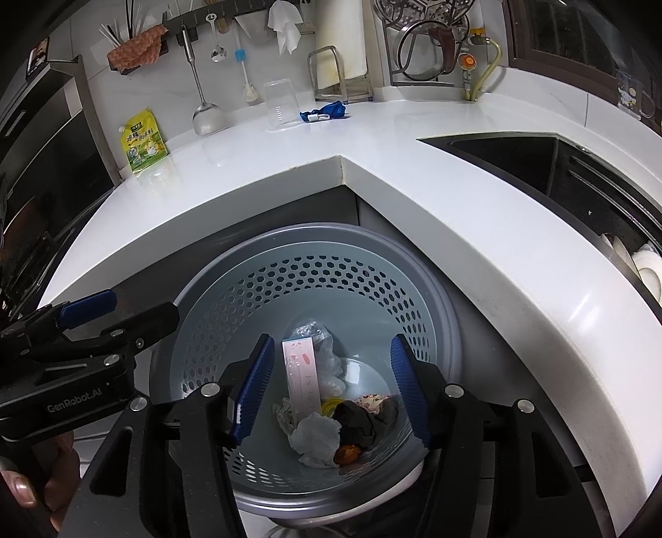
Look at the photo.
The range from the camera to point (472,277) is 13.1 centimeters.
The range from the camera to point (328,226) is 25.7 centimeters.
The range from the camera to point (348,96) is 49.9 centimeters.
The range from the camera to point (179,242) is 22.9 centimeters.
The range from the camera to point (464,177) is 17.4 centimeters.
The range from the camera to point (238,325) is 30.5 centimeters.
